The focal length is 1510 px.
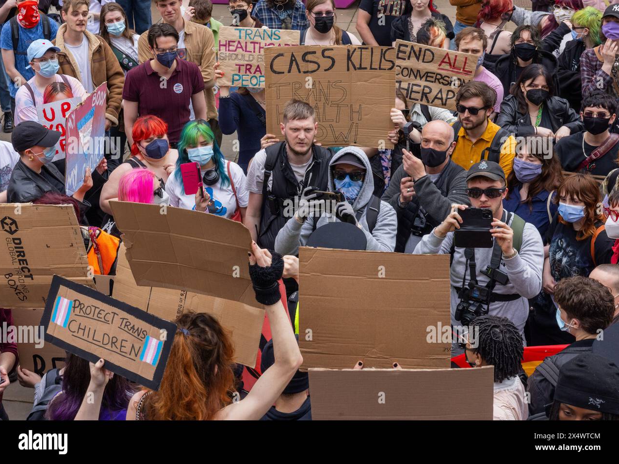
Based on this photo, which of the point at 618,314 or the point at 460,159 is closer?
the point at 618,314

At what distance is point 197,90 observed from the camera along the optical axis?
13937 mm

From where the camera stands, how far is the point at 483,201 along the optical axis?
9117 millimetres

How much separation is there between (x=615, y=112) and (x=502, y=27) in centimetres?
405

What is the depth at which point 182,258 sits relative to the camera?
7172 millimetres

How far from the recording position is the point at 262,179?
1070 centimetres

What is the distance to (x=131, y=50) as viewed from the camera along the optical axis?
16.0 m

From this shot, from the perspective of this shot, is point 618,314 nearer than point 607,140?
Yes

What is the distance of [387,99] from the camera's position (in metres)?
11.5

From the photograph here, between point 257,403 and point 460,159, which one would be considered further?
point 460,159

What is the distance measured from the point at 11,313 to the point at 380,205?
253 cm

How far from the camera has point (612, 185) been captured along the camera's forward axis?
35.5 ft

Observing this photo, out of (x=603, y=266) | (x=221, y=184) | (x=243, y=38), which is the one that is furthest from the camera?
(x=243, y=38)

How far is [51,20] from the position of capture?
17.2 meters

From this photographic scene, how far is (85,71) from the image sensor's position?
49.4 ft

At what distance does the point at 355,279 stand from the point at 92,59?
8.58 m

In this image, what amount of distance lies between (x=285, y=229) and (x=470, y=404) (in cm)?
373

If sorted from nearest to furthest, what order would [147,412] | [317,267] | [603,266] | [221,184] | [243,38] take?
[147,412]
[317,267]
[603,266]
[221,184]
[243,38]

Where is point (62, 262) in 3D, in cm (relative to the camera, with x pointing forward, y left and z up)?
(773, 126, -16)

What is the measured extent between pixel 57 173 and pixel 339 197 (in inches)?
115

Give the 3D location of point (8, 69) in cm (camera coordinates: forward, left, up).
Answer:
(1650, 328, 177)

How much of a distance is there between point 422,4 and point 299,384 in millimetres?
10260

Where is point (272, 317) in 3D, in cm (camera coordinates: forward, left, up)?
(608, 15, -34)
